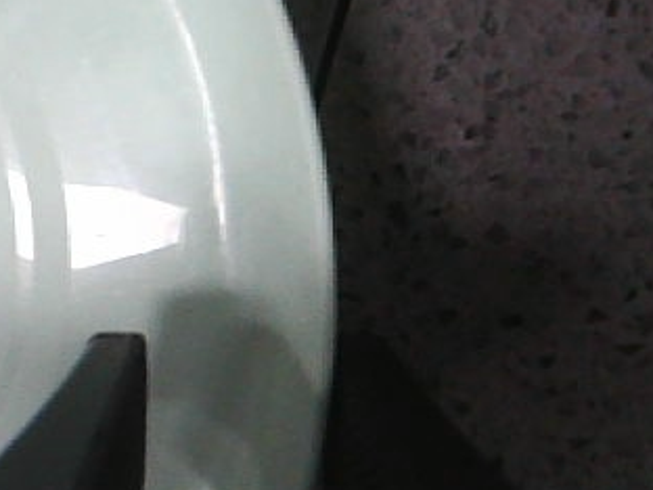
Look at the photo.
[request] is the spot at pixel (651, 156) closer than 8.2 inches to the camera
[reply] yep
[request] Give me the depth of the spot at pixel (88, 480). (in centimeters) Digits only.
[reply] 8.4
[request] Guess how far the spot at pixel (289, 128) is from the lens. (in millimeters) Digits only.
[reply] 110
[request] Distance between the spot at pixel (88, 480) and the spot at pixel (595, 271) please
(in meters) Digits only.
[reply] 0.070
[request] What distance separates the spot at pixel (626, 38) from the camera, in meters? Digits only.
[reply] 0.123
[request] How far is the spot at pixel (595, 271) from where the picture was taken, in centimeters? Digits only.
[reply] 12.8
